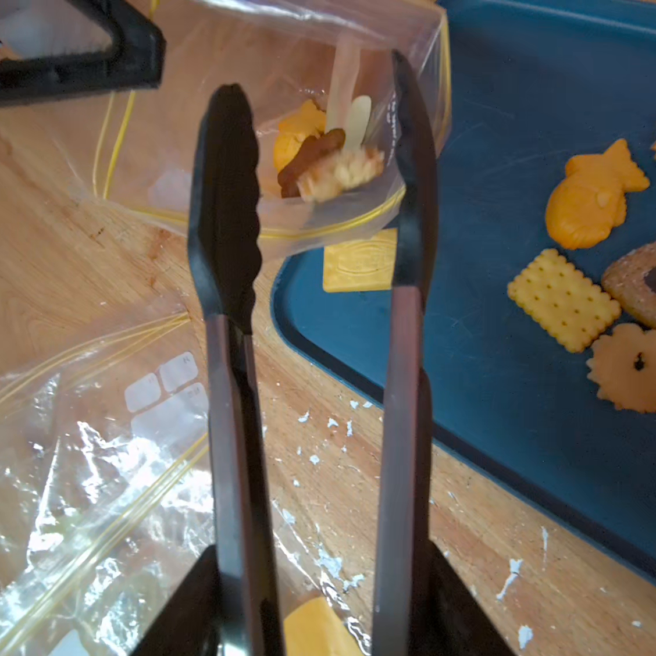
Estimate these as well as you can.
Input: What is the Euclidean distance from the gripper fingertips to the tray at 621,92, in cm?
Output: 29.0 cm
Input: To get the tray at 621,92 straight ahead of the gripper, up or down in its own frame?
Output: up
